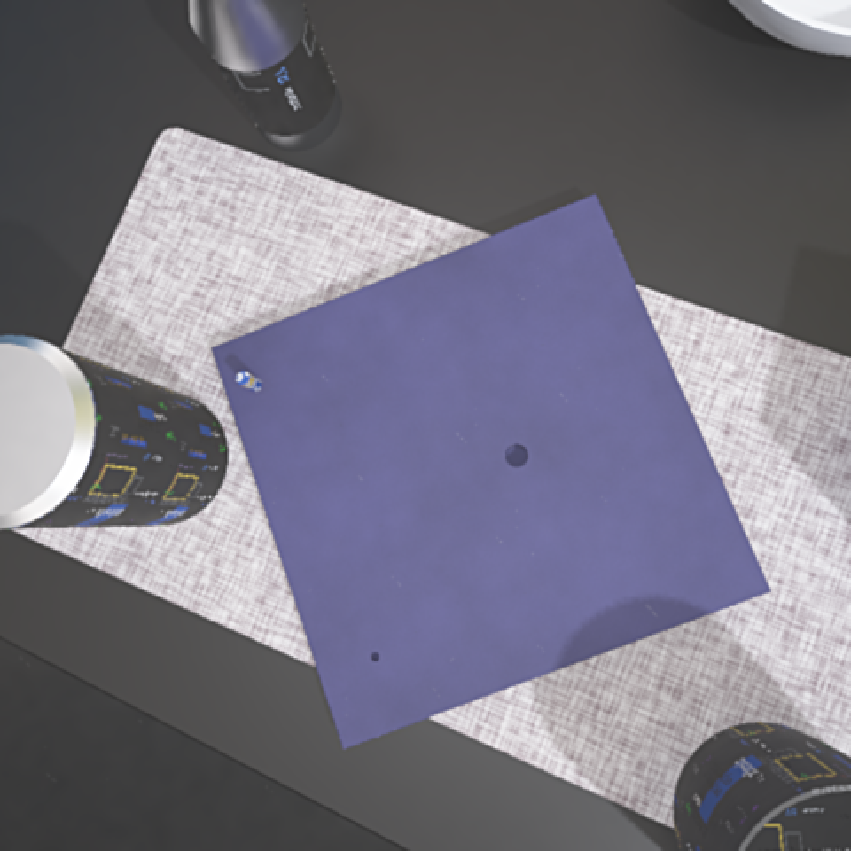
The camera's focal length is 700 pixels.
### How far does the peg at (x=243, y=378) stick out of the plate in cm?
1.6cm

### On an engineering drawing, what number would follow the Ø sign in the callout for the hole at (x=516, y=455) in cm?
1.1cm

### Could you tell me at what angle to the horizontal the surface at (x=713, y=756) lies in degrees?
86 degrees

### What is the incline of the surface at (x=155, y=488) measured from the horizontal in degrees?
90 degrees

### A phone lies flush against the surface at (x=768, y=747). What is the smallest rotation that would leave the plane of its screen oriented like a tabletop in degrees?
87 degrees

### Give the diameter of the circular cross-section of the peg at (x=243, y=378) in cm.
0.6cm

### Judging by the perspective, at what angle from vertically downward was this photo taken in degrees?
10 degrees

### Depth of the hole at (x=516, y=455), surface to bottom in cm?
0.9cm

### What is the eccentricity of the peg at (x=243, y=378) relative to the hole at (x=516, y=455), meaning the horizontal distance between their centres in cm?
13.1cm

